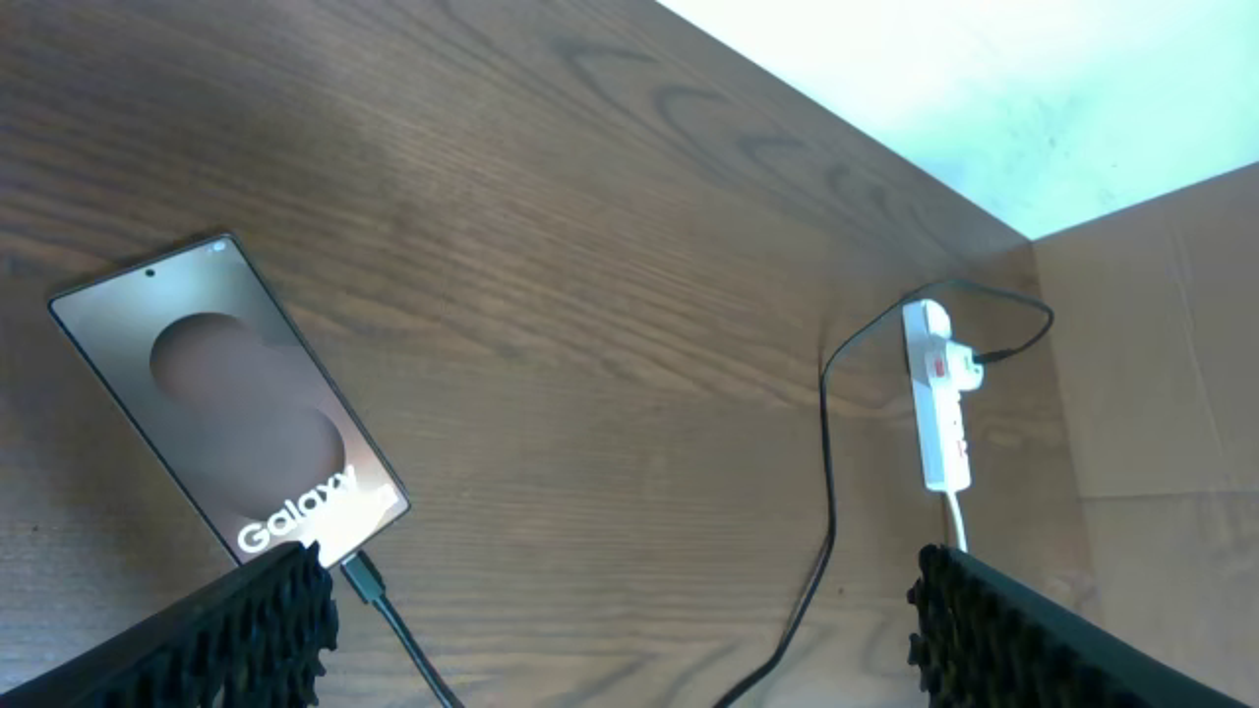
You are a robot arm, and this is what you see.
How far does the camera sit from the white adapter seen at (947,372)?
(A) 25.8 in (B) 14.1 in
(A)
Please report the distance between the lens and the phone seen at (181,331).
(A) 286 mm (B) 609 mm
(A)
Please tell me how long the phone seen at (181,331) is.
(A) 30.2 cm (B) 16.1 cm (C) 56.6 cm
(B)
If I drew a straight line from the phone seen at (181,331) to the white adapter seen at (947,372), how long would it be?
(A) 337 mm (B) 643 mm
(B)
